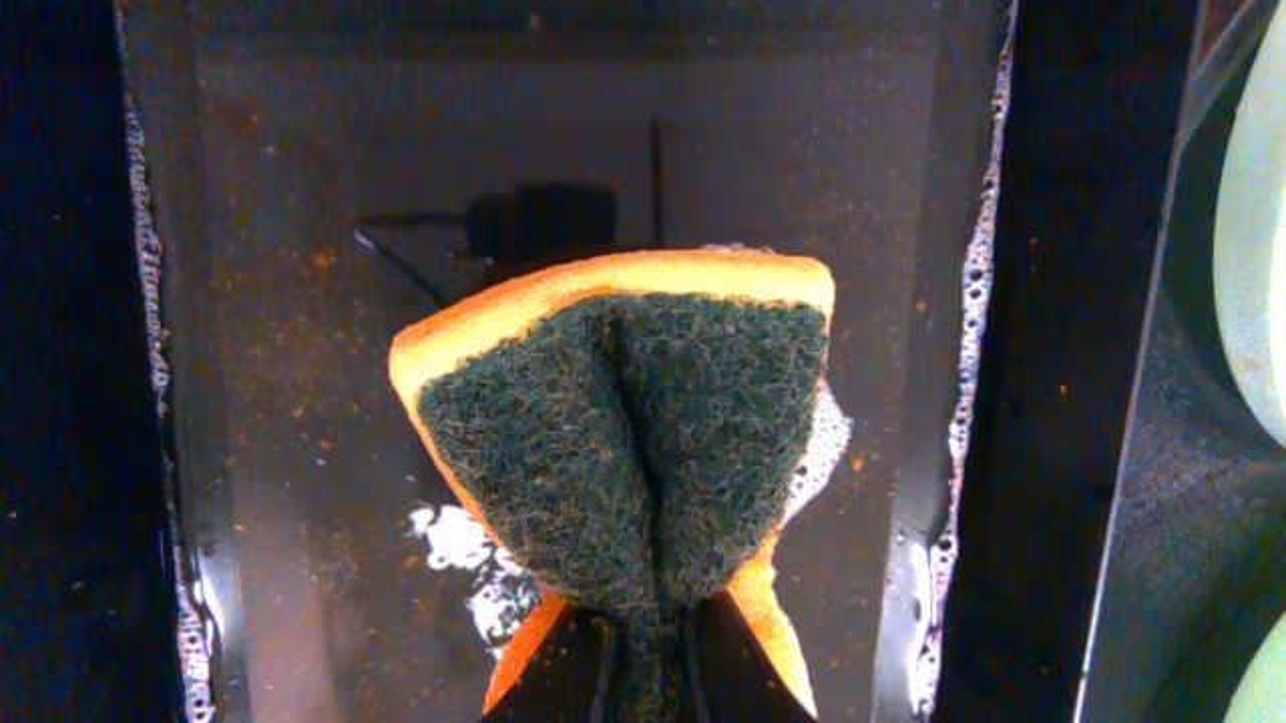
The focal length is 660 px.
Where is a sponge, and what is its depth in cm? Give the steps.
Location: (605, 384)
Opposite edges: (508, 547), (828, 312)
Apparent span = √((828 − 508)² + (547 − 312)²) = 397 px
Actual span ≈ 4.9 cm
Depth = focal length × actual span / apparent span = 660 × 4.9 / 397 = 8.1 cm
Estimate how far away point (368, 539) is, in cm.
13.8
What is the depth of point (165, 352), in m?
0.124
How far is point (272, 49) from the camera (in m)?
0.117
